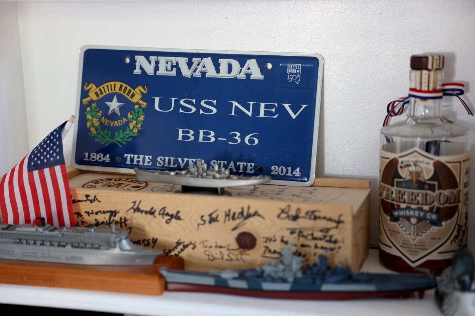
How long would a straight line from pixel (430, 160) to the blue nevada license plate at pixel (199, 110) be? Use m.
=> about 0.313 m
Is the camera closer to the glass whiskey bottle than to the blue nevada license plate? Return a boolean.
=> true
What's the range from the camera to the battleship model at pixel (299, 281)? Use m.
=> about 0.801 m
